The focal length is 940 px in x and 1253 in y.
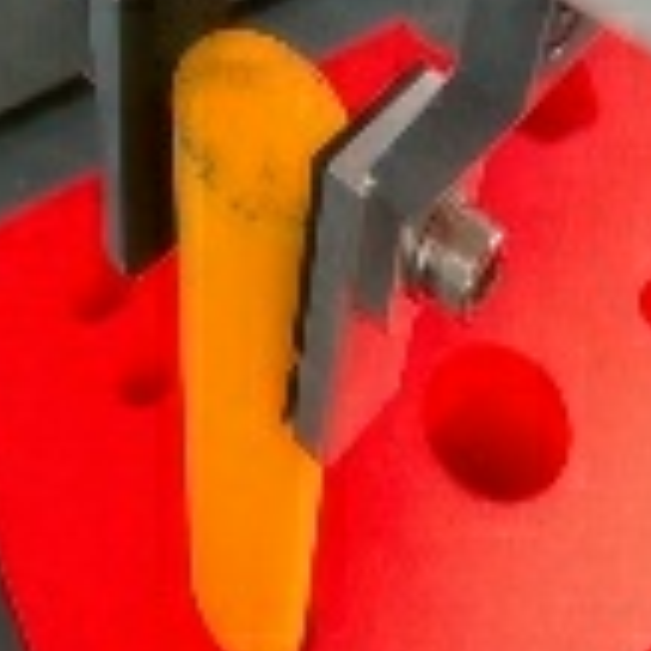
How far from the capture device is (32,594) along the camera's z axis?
0.654 feet

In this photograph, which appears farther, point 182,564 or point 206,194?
point 182,564

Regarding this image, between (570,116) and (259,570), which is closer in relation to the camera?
(259,570)

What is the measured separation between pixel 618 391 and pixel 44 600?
0.144m

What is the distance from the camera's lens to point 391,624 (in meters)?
0.205

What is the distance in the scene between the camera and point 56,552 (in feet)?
0.675

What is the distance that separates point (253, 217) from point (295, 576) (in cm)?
7.0

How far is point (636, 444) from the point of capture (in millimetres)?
235

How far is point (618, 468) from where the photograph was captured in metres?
0.232

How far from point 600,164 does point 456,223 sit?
0.599ft

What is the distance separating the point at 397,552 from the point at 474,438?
54 millimetres

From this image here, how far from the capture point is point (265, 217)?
127 mm

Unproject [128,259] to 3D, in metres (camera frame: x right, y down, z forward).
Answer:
(-0.032, -0.008, 0.153)

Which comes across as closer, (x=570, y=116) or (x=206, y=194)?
(x=206, y=194)

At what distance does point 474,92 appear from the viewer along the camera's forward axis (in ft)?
0.389

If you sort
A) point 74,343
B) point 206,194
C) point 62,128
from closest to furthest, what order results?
point 206,194 → point 74,343 → point 62,128

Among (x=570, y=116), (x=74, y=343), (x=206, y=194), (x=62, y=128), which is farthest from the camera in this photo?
(x=62, y=128)

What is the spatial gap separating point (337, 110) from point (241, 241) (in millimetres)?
20

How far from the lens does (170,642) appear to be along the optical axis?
19.8cm

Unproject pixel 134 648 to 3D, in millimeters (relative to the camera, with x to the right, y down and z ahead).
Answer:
(-41, 52, 196)

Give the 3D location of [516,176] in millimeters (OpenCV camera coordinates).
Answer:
(52, -30, 278)

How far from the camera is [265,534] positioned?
16.9cm

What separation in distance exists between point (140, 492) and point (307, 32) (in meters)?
0.207
